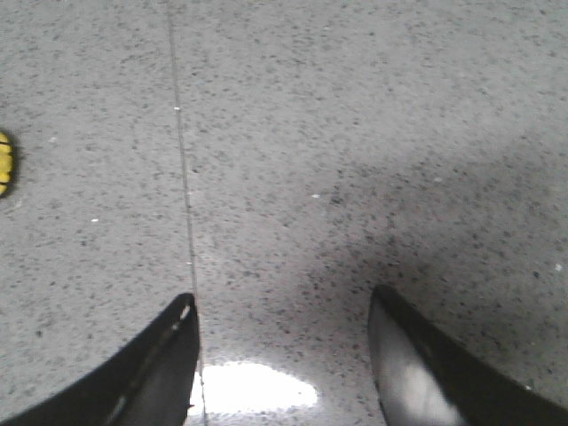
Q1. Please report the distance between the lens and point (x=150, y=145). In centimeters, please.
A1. 26.2 cm

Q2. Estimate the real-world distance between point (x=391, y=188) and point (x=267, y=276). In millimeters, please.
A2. 83 mm

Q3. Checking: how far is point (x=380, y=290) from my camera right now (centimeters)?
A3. 11.3 cm

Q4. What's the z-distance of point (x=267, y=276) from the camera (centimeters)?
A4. 23.7 cm

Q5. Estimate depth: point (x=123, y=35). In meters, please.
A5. 0.281 m

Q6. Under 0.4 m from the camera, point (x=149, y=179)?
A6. yes

